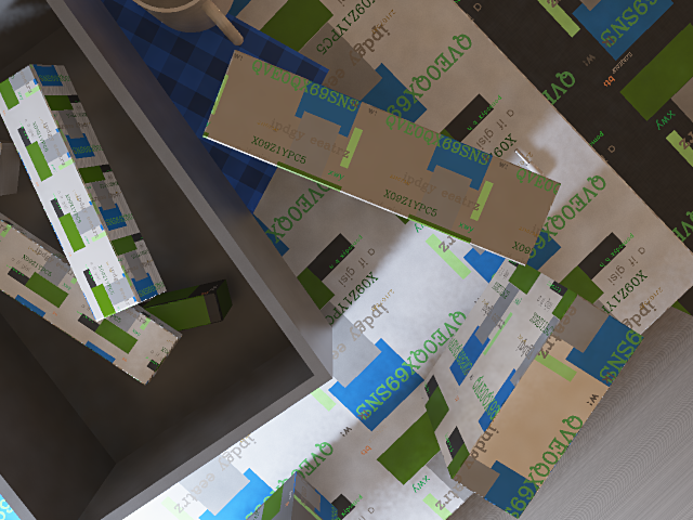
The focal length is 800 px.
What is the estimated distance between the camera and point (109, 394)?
0.774 m

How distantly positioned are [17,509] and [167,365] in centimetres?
19.8

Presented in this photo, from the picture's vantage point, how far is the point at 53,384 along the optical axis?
769mm

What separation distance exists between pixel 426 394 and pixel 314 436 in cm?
12.2

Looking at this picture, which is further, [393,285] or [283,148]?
[393,285]

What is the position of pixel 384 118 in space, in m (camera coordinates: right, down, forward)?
(0.023, -0.084, 0.474)

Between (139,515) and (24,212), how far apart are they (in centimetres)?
31.5

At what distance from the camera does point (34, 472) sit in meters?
0.650

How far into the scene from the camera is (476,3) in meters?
1.366

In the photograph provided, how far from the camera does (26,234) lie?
658mm

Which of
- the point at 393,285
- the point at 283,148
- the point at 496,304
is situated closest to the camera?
the point at 283,148

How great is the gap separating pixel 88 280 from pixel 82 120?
4.88 inches

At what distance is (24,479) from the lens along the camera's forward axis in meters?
0.633

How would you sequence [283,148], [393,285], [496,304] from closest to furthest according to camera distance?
[283,148]
[496,304]
[393,285]

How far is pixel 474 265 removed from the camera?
0.767 meters

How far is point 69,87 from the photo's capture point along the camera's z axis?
62.4 cm

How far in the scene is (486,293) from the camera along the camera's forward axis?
2.484 ft

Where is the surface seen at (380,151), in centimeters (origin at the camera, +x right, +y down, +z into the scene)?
(2.0, -6.5, 47.7)

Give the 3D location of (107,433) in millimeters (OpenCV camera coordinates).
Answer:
(-232, 169, 780)

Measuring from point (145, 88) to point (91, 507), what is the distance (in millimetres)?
352

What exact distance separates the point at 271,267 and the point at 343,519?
293 mm

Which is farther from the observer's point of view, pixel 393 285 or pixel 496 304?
pixel 393 285

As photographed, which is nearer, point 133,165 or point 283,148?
point 283,148
